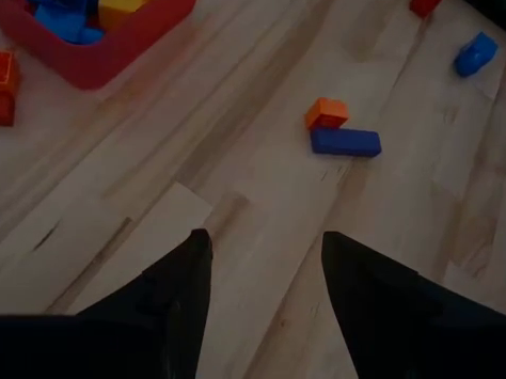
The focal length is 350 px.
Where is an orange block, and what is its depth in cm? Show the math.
Pixel: (327, 115)
Endpoints: (306, 113), (347, 111)
Size in the image = √((347 - 306)² + (113 - 111)²) = 41 px
Real size ≈ 4.1 cm
Distance from the camera = focal length · real size / size in the image = 350 · 4.1 / 41 = 35.0 cm
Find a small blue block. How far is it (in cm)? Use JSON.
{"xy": [334, 142], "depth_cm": 35.2}
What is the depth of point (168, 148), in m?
0.313
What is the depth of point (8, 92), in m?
0.274
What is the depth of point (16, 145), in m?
0.277
